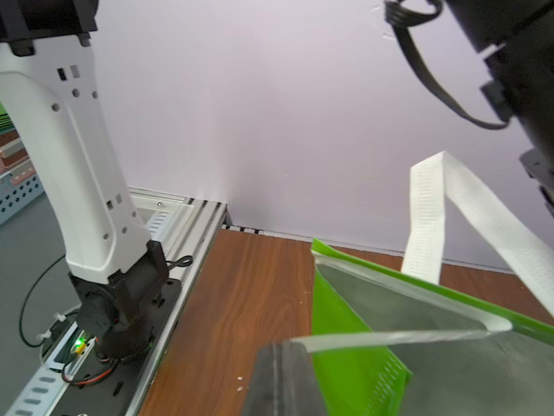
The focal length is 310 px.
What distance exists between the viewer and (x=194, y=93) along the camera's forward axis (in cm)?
53.6

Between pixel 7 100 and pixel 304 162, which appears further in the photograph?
pixel 304 162

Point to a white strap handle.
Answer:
(482, 206)

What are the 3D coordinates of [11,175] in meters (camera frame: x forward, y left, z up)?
(0.525, 0.472, 0.055)

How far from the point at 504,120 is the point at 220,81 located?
1.508 ft

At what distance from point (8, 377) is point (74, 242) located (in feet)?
0.74

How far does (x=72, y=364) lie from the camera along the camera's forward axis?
372 mm

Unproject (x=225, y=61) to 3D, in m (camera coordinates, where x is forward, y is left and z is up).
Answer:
(0.498, 0.085, 0.230)

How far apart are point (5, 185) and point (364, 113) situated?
2.070 ft

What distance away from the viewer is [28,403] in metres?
0.34

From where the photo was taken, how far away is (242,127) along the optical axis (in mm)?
554

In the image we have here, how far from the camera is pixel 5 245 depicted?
0.51 meters

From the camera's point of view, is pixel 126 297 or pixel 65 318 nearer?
pixel 126 297

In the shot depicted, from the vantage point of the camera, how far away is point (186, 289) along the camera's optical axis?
1.592ft

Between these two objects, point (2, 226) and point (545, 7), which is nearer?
point (545, 7)

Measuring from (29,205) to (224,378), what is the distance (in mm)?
515

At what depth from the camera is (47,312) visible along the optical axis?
1.401 ft

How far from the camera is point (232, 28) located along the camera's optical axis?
47.0 cm
